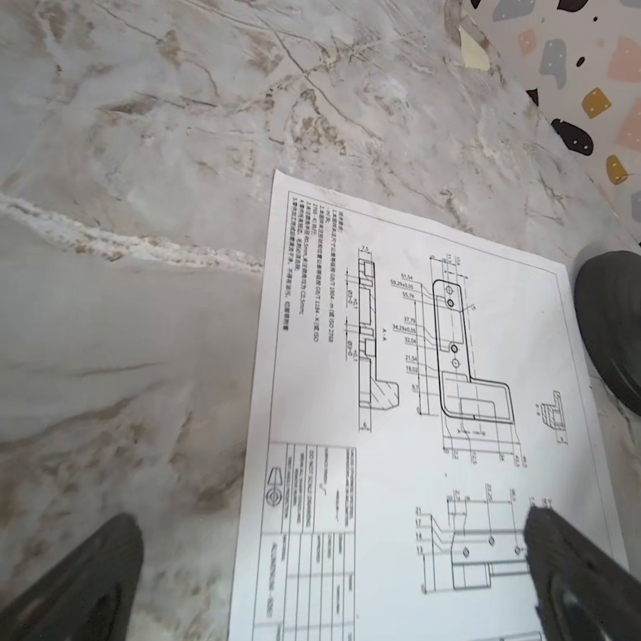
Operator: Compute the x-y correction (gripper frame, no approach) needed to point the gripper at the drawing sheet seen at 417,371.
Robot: right by 4.4 centimeters / down by 2.3 centimeters
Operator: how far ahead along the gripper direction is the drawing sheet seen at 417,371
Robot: 9.9 centimeters
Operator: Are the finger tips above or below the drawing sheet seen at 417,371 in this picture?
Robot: below
